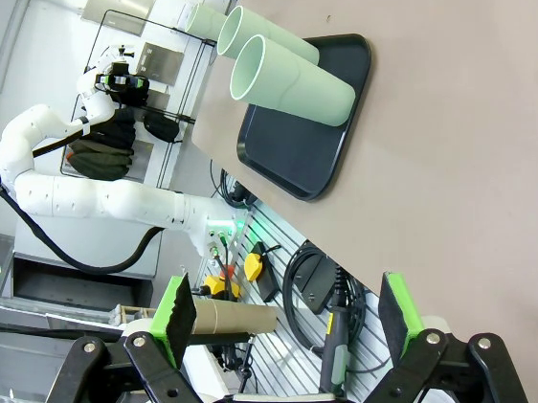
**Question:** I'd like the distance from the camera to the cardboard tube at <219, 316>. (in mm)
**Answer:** 690 millimetres

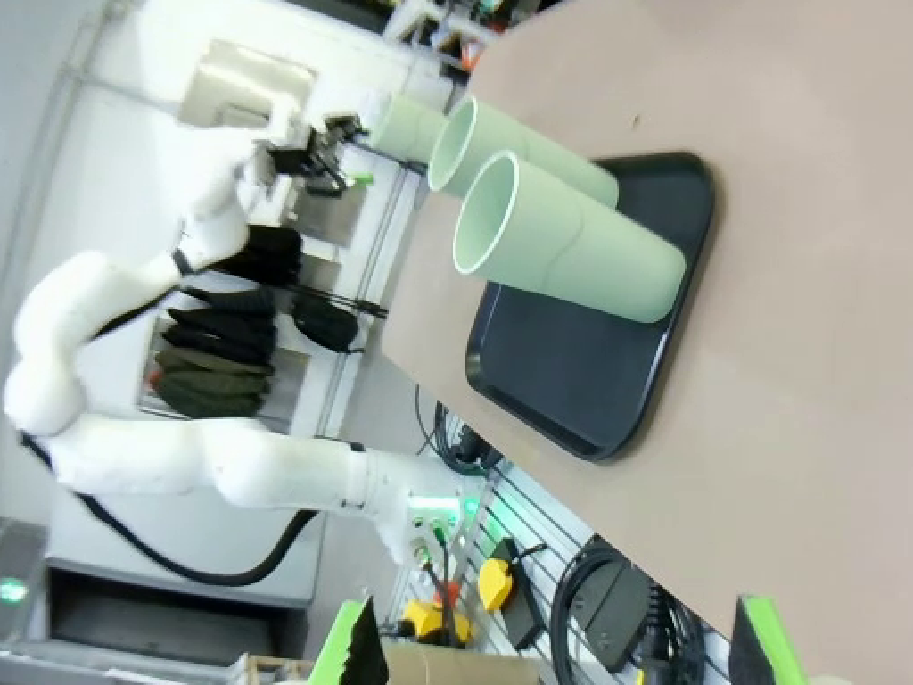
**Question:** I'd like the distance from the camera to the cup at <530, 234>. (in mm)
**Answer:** 391 millimetres

